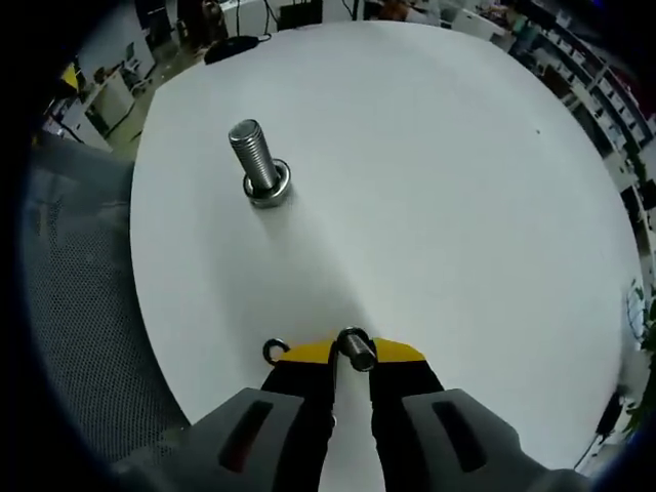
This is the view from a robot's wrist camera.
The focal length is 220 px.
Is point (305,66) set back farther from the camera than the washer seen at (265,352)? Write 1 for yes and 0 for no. 1
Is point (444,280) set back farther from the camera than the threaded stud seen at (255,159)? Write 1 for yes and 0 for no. 1
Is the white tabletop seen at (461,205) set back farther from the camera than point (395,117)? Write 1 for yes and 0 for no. 0
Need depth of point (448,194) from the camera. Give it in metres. Its depth is about 0.169 metres.
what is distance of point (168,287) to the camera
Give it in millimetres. The camera is 134 millimetres from point (168,287).
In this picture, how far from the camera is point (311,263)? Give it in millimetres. 146 millimetres.
